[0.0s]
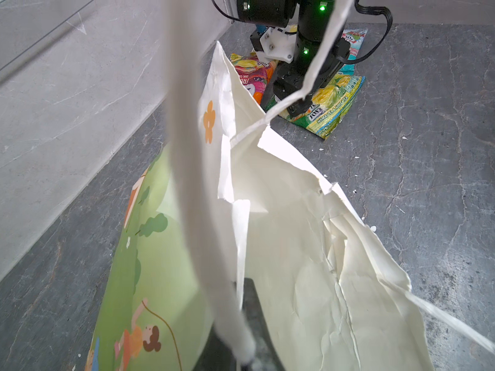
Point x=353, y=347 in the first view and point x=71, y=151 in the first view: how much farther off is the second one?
0.220 m

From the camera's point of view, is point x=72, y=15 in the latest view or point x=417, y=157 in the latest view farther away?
point x=72, y=15 in the latest view

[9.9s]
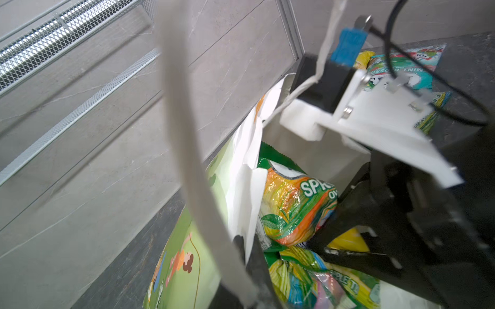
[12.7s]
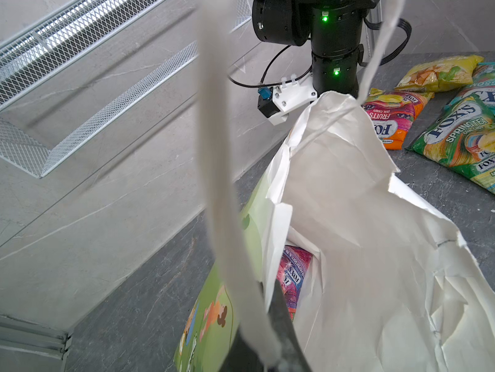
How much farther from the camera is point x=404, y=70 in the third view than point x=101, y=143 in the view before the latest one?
0.078 m

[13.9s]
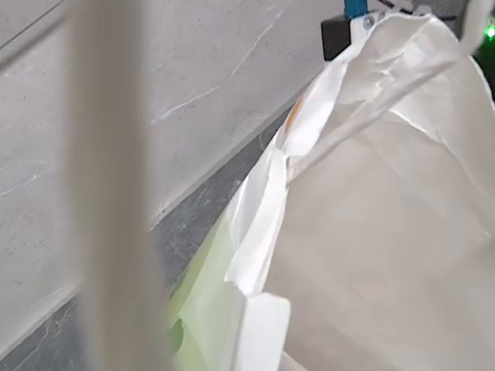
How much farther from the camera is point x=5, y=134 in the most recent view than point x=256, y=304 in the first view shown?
0.420 m

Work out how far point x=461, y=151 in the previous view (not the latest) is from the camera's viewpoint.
0.281 m

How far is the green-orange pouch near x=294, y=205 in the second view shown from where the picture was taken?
0.127 m

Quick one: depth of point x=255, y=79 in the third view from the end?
0.641 m

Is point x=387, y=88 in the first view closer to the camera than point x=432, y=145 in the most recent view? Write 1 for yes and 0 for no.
0

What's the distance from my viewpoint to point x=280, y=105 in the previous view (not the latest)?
0.307 m

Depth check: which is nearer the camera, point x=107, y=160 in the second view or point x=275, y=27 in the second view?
point x=107, y=160 in the second view

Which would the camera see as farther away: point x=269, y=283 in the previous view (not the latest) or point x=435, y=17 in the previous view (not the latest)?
point x=435, y=17 in the previous view (not the latest)

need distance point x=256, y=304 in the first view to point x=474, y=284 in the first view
0.307 m

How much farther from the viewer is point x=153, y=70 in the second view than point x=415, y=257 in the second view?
0.356 m

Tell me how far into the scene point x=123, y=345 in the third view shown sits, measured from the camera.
0.441 m

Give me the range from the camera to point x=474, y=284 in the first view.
0.244 m

